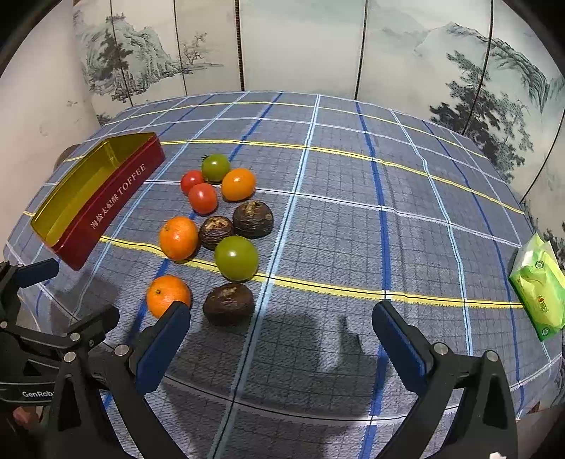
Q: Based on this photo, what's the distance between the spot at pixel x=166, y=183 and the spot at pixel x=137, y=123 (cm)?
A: 39.7 cm
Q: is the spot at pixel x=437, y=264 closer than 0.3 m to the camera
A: yes
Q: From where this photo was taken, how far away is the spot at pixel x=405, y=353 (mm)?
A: 66 mm
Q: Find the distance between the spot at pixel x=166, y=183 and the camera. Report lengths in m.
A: 0.268 m
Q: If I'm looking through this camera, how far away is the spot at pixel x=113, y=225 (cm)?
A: 22.3 cm
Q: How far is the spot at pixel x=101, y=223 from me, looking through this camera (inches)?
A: 8.2 in
